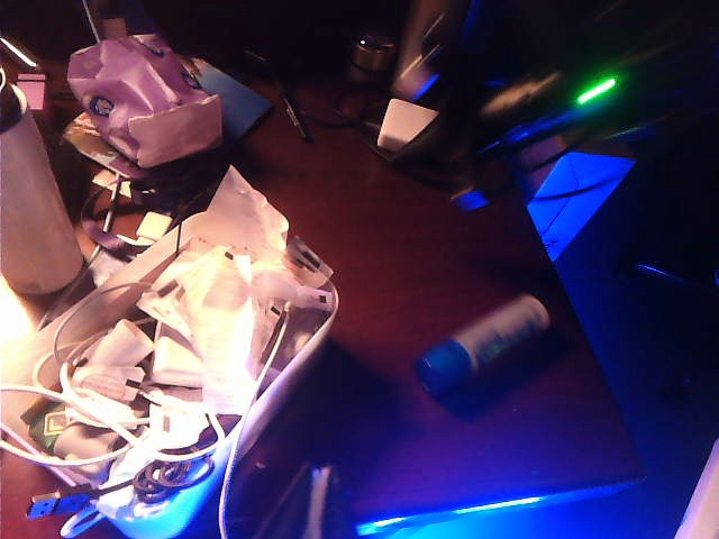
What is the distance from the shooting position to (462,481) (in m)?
0.433

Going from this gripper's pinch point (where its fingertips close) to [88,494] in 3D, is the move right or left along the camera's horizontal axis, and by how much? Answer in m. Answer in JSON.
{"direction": "left", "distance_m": 0.150}

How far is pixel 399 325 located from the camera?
509 millimetres

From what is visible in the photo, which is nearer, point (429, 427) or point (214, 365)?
point (214, 365)

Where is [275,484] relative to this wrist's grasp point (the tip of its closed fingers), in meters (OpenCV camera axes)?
(-0.064, 0.130, 0.307)

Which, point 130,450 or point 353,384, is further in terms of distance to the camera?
point 353,384

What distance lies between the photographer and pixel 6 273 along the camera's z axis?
42.8 cm

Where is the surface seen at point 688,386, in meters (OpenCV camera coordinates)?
(0.895, 0.326, 1.438)

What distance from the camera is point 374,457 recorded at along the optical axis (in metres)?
0.429

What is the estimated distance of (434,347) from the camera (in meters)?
0.502

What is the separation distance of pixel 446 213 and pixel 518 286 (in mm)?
122

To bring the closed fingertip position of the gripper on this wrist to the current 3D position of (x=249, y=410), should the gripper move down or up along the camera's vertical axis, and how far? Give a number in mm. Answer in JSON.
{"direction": "down", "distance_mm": 57}

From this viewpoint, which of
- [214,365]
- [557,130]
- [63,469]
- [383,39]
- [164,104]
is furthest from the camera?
[383,39]

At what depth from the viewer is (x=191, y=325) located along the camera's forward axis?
0.383m

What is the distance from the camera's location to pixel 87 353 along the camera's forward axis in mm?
367

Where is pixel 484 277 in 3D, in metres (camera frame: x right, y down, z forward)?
(0.129, 0.008, 0.569)

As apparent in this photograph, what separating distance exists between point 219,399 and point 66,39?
1.758 feet

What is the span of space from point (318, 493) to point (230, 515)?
13.64 inches

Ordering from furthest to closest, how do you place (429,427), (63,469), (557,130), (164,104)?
(164,104)
(429,427)
(557,130)
(63,469)

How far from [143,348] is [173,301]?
0.040 m

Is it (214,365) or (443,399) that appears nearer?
(214,365)

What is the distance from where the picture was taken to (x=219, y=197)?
1.365 feet

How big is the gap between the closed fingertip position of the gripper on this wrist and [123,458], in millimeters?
277

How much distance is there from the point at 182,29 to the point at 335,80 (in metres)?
0.213

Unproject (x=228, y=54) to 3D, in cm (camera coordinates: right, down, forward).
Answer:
(-18.9, -29.2, 69.1)

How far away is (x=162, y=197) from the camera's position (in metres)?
0.530

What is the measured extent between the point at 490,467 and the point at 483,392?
6.9 cm
